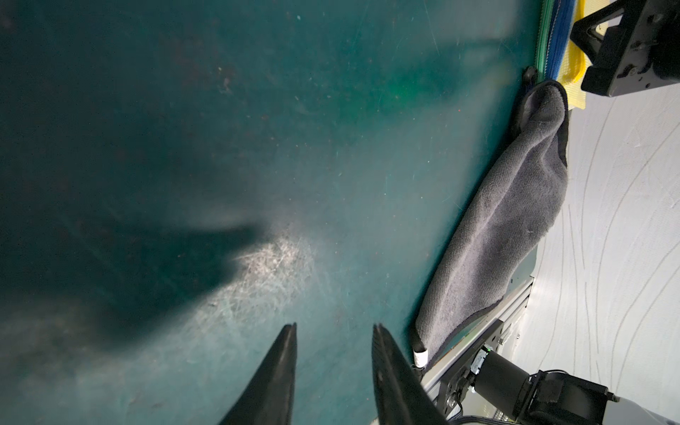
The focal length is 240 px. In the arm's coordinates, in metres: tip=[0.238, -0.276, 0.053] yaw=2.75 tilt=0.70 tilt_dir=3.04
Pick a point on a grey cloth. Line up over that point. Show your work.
Grey cloth: pixel (511, 213)
Spot straight below the gripper: (286, 289)
Offset right in the image ≈ 0.268 m
Offset up in the image ≈ -0.007 m, after correcting for the viewing angle (in raw pixels, the point is above the landing spot)
Image right, in the arm's axes = (cos(yaw), sin(yaw)) = (cos(2.75), sin(2.75)) = (-0.924, 0.382)
Image up, in the arm's axes = (-sin(yaw), cos(yaw)) = (-0.382, -0.924)
Move = offset right × image right + offset up × image up = 0.268 × (-0.924, 0.382) + (-0.007) × (-0.382, -0.924) = (-0.245, 0.109) m
Goal = tip + move = (0.238, -0.276) + (-0.245, 0.109) = (-0.007, -0.167) m
Length of the move = √((-0.245)² + 0.109²) = 0.268 m
Lined up to begin with (within 0.02 m)? 0.268 ≥ 0.02, so no
